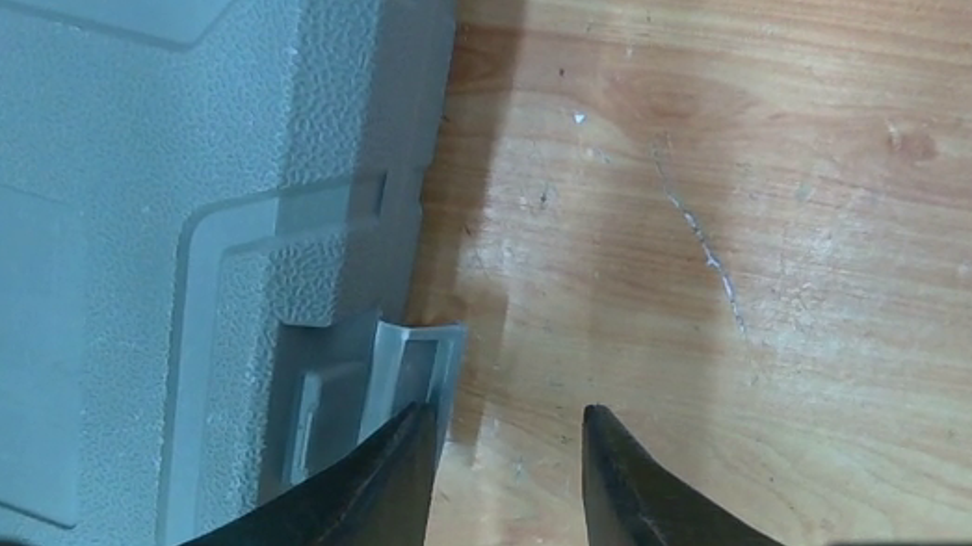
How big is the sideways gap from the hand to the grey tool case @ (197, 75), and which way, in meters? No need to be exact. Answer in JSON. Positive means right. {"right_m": -0.05}
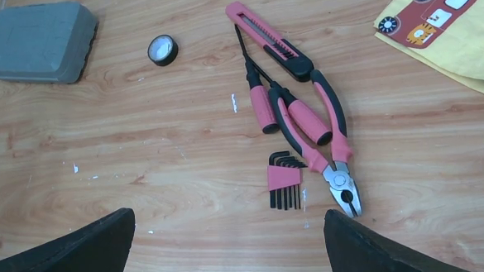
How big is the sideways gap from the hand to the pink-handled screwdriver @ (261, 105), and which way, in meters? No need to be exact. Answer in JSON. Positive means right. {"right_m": 0.03}
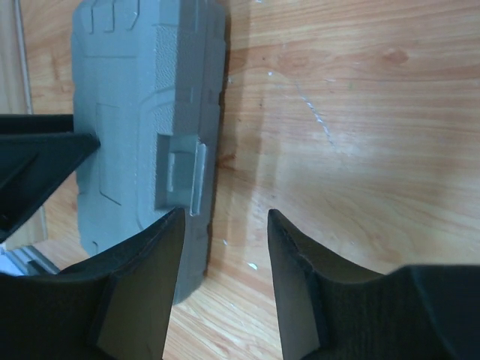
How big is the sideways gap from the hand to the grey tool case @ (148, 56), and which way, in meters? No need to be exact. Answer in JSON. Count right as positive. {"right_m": -0.04}
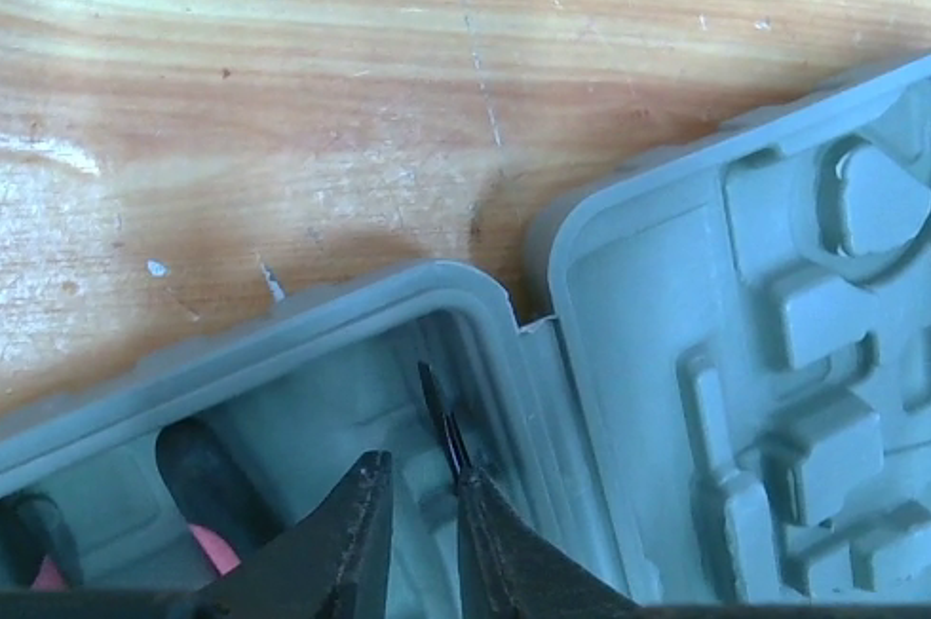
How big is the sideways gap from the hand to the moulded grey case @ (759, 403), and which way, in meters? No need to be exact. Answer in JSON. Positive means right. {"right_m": 0.08}
